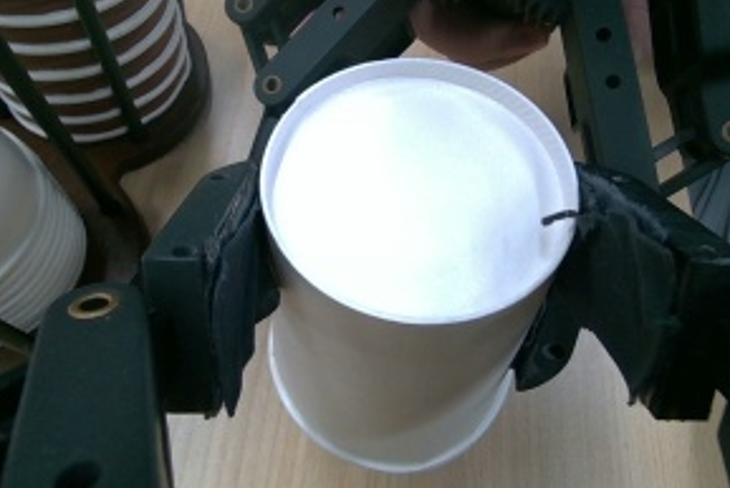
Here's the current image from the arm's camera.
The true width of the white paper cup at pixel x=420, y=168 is 1.9 inches.
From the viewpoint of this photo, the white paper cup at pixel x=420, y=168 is 3.8 inches away.
